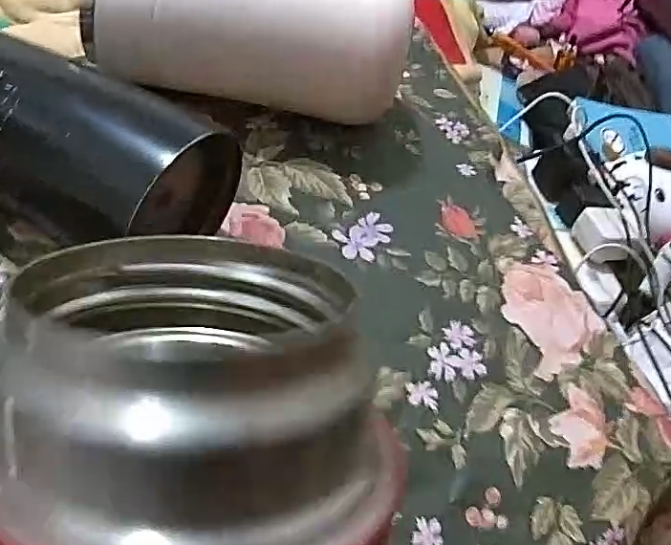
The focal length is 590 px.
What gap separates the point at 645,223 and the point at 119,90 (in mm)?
560

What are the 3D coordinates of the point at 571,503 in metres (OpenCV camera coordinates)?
(0.091, 0.077, 0.193)

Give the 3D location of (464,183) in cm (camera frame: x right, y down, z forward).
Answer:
(6.4, -4.5, 28.4)

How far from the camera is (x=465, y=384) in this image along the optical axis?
21.1 centimetres

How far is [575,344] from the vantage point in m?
0.240

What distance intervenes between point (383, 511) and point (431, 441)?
128 millimetres

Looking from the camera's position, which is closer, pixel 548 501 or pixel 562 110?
pixel 548 501

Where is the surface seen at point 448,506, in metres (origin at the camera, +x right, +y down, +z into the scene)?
(0.040, 0.073, 0.179)

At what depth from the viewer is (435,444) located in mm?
192

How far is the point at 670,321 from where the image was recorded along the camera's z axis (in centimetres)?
50.5

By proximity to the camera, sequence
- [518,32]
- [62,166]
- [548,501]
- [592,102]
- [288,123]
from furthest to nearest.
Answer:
[518,32] → [592,102] → [288,123] → [548,501] → [62,166]

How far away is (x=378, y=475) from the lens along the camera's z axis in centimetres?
7.2

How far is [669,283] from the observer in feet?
1.735

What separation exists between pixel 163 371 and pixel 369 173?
0.736 feet

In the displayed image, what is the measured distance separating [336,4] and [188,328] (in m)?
0.187

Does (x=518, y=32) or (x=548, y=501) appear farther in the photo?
(x=518, y=32)

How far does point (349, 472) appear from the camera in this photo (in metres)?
0.068

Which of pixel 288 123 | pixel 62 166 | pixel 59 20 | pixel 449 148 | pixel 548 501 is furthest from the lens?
pixel 59 20

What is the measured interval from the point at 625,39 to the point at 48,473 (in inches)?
38.97

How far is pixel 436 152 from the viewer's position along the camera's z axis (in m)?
0.293

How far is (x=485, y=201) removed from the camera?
28.0 centimetres

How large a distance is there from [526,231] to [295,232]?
11.6 cm
